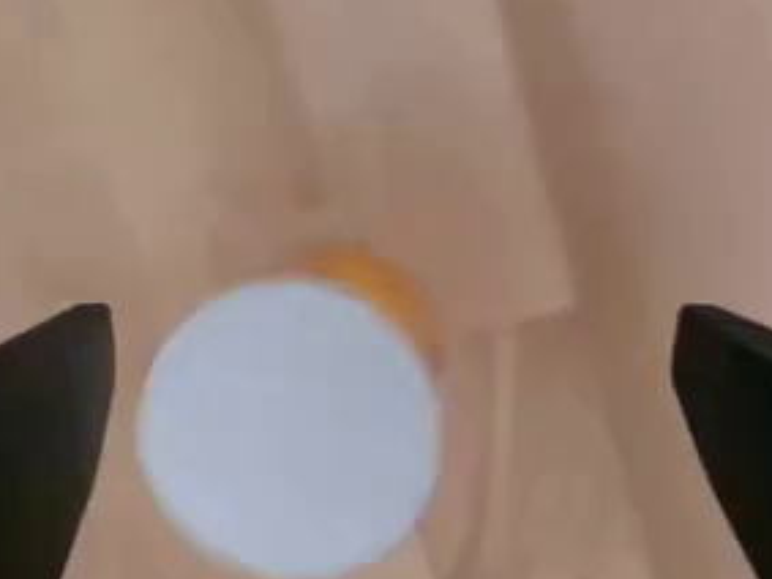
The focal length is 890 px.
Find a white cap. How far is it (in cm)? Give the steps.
Position in the image: (285, 427)
Opposite edges: (241, 285), (362, 566)
Span in the image = √((362 − 241)² + (566 − 285)²) = 306 px
Physical span ≈ 4.3 cm
Depth = focal length × physical span / span in the image = 890 × 4.3 / 306 = 12.5 cm
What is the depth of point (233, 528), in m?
0.127
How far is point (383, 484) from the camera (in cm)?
12.6
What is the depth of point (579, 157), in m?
0.184
